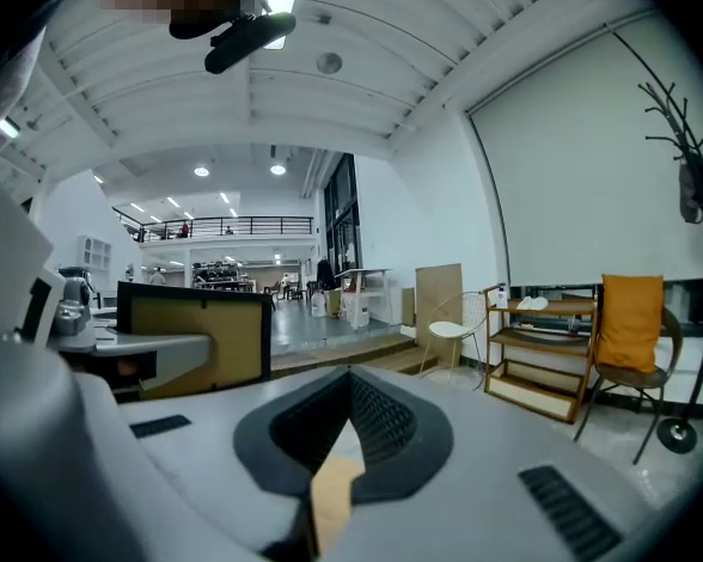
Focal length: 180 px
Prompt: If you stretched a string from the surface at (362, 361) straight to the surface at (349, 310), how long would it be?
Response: That's roughly 1.0 m.

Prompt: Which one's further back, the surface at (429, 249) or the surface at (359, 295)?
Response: That's the surface at (359, 295).

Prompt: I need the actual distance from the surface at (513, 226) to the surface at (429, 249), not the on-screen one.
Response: 0.9 m or so.

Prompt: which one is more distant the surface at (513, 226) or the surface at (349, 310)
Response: The surface at (349, 310).

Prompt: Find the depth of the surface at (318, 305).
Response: Somewhere near 3.4 m.

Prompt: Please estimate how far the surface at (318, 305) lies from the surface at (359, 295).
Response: It's about 1.4 m.

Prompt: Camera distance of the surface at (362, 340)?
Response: Somewhere near 2.1 m.

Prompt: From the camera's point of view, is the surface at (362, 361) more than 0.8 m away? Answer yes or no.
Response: Yes.

